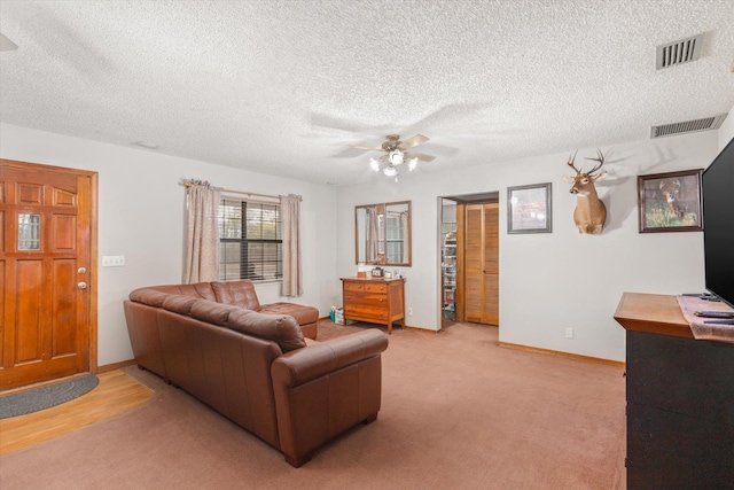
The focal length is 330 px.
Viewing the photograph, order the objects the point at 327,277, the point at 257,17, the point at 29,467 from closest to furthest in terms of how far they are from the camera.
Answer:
1. the point at 257,17
2. the point at 29,467
3. the point at 327,277

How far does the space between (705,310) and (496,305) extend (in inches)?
168

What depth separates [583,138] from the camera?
357cm

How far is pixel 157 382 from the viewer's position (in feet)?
10.9

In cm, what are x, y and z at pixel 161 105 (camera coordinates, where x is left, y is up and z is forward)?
(170, 116, 276)

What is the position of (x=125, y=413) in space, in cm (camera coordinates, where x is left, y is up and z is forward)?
(196, -137, 271)

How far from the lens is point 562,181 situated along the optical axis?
13.4ft

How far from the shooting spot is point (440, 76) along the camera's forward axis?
228 centimetres

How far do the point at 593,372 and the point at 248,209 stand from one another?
193 inches

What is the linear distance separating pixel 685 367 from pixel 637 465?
1.58 ft

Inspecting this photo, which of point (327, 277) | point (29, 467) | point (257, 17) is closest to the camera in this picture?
point (257, 17)

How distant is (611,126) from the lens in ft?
10.6

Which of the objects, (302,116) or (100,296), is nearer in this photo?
(302,116)

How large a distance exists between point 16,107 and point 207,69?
196 centimetres

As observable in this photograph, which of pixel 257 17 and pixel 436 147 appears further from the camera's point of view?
pixel 436 147

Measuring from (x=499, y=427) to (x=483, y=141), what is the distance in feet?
9.13

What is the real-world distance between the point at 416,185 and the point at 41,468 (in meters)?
4.99

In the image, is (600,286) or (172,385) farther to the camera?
(600,286)

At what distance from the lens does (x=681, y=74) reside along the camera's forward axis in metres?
2.23

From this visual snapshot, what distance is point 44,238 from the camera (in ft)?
11.0

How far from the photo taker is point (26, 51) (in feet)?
6.55

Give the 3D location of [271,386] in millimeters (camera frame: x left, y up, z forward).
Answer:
(587, -864, 2045)

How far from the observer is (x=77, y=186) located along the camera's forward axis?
3566 millimetres
